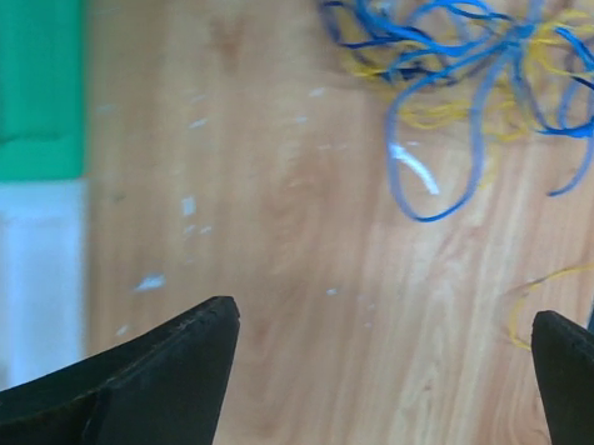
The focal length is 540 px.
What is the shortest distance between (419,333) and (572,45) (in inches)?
6.26

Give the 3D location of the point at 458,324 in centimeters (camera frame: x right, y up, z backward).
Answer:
(8.4, -5.3, -27.0)

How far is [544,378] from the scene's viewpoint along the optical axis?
0.412ft

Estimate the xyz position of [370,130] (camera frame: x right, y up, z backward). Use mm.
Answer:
(35, 43, -252)

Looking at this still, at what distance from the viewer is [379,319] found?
0.271 metres

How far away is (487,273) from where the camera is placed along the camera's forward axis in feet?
0.865

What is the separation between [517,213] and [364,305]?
0.294 feet

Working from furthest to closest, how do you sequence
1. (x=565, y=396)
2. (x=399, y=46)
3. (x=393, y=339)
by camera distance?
(x=393, y=339)
(x=399, y=46)
(x=565, y=396)

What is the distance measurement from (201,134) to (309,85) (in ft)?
0.175

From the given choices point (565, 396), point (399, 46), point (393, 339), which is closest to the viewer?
point (565, 396)

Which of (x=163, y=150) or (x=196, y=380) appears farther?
(x=163, y=150)

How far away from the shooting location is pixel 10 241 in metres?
0.219

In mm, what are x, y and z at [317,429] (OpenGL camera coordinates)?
(11, -110, -284)

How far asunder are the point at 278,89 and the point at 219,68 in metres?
0.027

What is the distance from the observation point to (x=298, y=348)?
275mm

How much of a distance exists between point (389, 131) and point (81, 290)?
151 millimetres

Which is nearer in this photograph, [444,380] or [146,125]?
[146,125]

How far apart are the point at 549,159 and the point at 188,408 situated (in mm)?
211

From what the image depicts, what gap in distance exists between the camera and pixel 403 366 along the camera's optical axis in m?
0.276

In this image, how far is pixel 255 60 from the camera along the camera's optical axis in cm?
24.8

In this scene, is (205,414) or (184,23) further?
(184,23)

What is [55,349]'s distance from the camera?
239 mm

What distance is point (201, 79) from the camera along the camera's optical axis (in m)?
0.251
